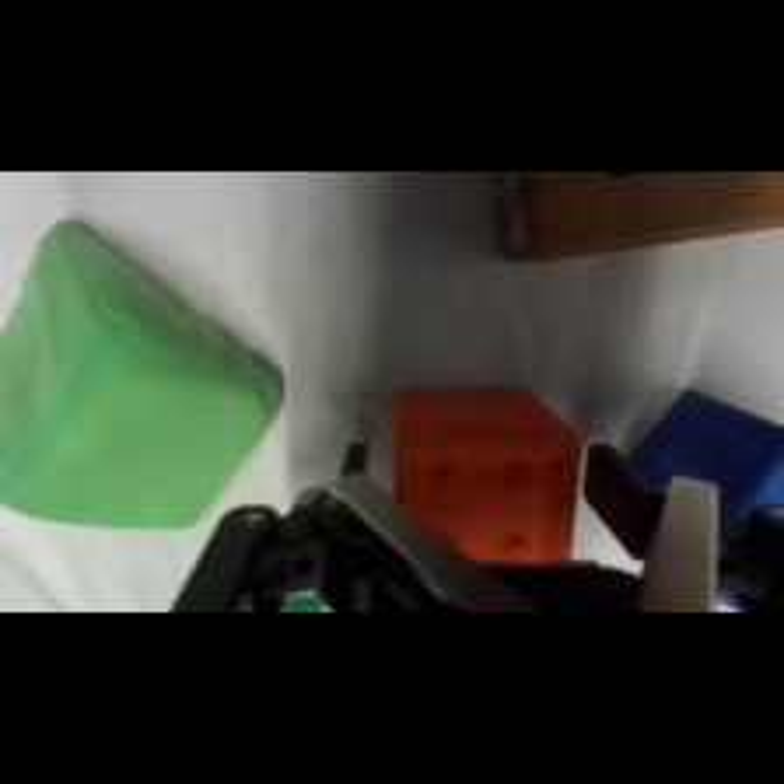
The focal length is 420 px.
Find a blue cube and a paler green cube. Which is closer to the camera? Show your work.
Blue cube: at (705, 439), depth ≈ 15.3 cm
Paler green cube: at (120, 407), depth ≈ 12.6 cm
Compare the depths: 12.6 < 15.3
Closer to the camera: paler green cube
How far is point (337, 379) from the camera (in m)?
0.17
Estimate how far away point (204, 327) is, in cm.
15.5
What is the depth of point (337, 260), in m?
0.16
